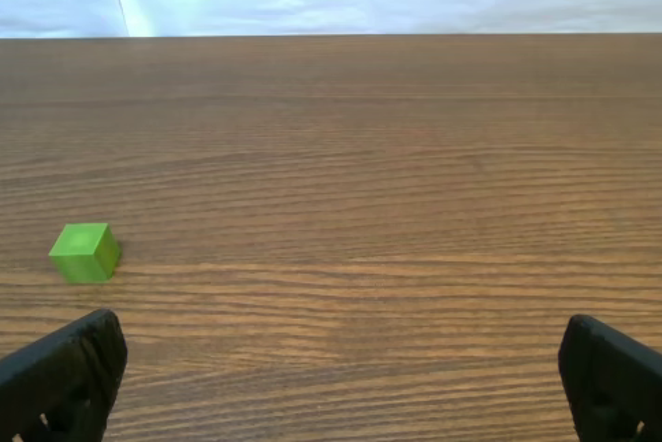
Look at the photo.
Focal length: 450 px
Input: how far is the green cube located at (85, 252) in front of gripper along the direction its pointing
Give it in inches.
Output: 5.7
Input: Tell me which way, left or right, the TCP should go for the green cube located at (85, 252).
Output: left
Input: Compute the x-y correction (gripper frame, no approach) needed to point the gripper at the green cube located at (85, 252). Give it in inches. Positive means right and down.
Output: -6.1, 3.1
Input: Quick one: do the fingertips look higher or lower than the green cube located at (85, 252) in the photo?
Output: lower
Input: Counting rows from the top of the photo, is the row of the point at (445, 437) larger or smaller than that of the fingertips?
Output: larger
